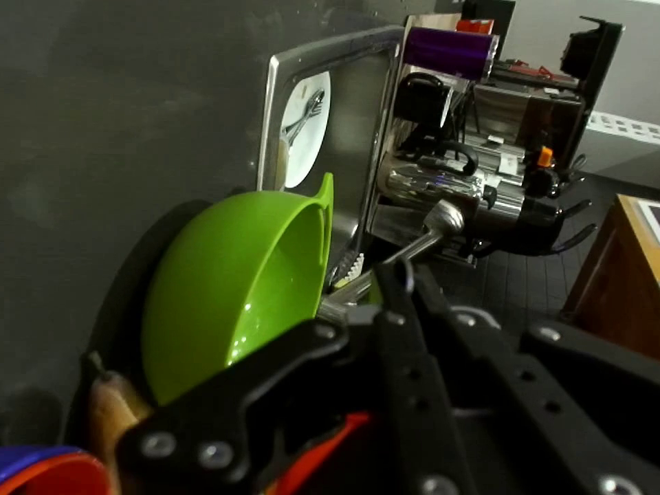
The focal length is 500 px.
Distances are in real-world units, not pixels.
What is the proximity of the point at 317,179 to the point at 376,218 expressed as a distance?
0.20 metres

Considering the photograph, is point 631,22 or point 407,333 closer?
point 407,333

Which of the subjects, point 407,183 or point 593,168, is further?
point 593,168

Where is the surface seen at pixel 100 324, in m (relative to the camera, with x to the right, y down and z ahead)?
(-0.140, 0.047, 0.304)

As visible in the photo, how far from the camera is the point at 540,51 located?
2.04 meters

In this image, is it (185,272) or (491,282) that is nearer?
(185,272)

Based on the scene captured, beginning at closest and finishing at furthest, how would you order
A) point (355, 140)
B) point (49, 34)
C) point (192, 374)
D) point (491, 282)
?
1. point (49, 34)
2. point (192, 374)
3. point (355, 140)
4. point (491, 282)

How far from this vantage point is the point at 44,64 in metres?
0.21

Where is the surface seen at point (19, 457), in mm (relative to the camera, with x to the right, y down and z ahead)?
(-139, 94, 222)

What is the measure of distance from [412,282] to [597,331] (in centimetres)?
97.1

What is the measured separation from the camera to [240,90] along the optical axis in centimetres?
38.2

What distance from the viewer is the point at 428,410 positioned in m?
0.09

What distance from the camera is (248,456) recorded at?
8.9 centimetres

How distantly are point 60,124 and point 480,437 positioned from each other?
22.4 cm

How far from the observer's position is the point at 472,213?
41.40 inches

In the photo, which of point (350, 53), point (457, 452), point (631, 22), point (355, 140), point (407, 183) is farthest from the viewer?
point (631, 22)

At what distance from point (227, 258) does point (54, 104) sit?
4.42 inches

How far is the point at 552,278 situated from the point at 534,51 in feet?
3.71

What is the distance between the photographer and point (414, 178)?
1064 mm

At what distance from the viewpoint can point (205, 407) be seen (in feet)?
0.31

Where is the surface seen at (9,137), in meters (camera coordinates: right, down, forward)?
(-0.134, -0.046, 0.206)

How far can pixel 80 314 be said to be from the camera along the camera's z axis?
284mm

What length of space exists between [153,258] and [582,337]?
282mm
